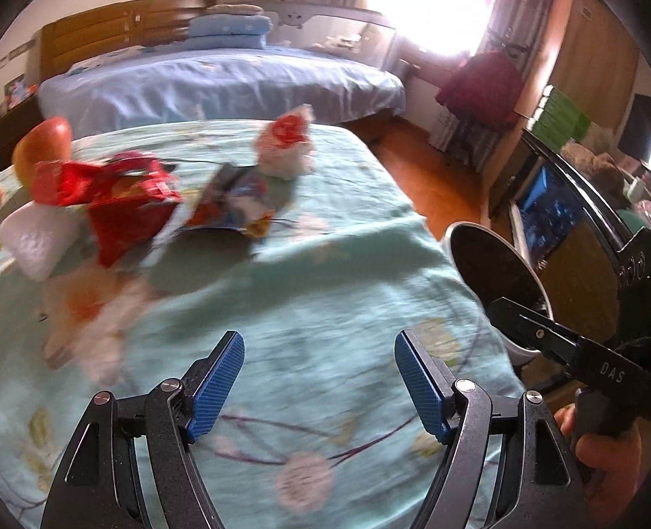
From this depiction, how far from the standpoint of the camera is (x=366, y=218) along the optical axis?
0.234 m

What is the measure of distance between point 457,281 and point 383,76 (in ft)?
4.806

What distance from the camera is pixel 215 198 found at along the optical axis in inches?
6.55

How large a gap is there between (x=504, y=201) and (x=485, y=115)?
1.040m

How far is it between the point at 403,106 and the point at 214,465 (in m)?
1.951

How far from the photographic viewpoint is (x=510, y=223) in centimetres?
86.3

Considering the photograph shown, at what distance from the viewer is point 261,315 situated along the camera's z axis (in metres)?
0.147

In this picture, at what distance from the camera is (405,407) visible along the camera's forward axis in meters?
0.130

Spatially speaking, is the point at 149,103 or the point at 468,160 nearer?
the point at 149,103

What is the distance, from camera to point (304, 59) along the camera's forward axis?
68.9 cm

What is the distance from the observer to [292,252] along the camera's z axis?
17.0 cm

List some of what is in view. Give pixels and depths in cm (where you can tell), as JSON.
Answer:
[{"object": "red snack wrapper", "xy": [115, 205], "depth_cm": 11.7}, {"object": "teal floral bedspread", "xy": [313, 293], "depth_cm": 16.6}, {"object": "apple", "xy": [43, 148]}, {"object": "blue bed", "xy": [220, 87], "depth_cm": 42.4}, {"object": "white block", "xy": [35, 243]}]

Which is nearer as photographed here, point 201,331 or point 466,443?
point 466,443

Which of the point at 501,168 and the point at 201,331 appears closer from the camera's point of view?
the point at 201,331

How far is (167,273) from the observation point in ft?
0.482

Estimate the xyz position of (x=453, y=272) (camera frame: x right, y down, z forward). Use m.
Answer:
(0.114, 0.007, 0.212)

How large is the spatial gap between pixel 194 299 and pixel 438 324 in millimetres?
165

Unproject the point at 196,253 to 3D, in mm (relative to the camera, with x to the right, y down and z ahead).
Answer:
(-89, -8, 163)
